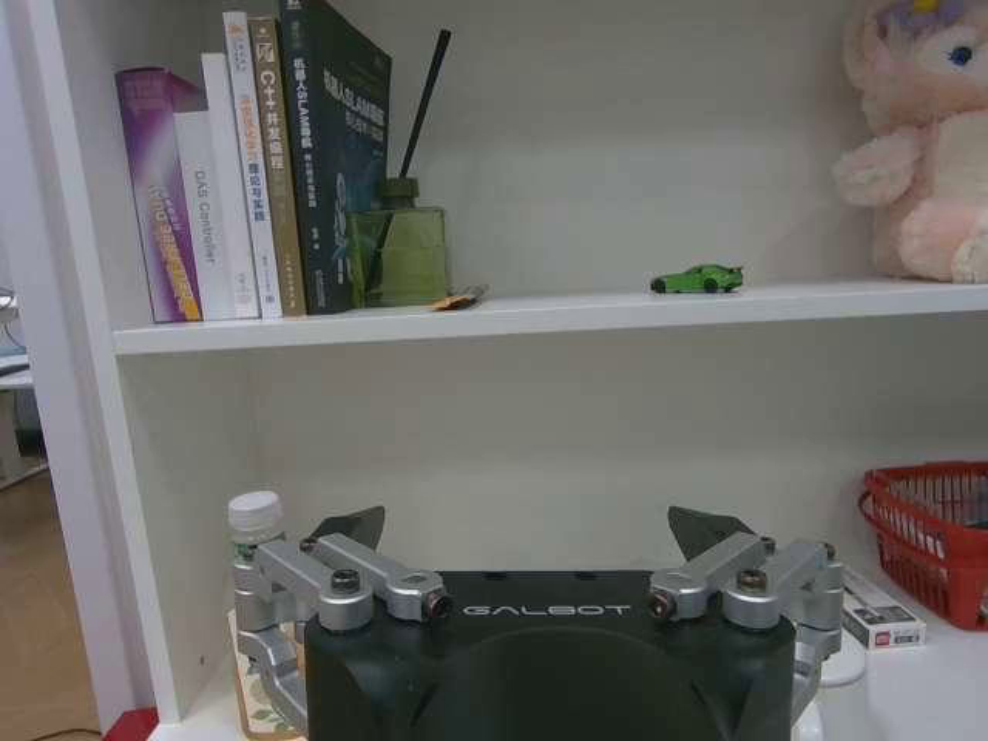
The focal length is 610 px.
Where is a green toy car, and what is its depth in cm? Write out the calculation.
Position in the image: (704, 278)
Edges: (656, 278), (743, 278)
Span in the image = 743 - 656 = 87 px
True span: about 7.4 cm
Distance = focal length * true span / span in the image = 610 * 7.4 / 87 = 51.9 cm
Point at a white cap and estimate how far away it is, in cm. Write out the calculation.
Position in the image: (255, 513)
Edges: (229, 517), (281, 517)
Span in the image = 281 - 229 = 52 px
True span: about 4.0 cm
Distance = focal length * true span / span in the image = 610 * 4.0 / 52 = 46.9 cm
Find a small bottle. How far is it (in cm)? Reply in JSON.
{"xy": [395, 243], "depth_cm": 56.3}
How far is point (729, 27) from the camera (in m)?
0.642
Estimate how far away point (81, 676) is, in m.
1.758
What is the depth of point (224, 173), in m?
0.493
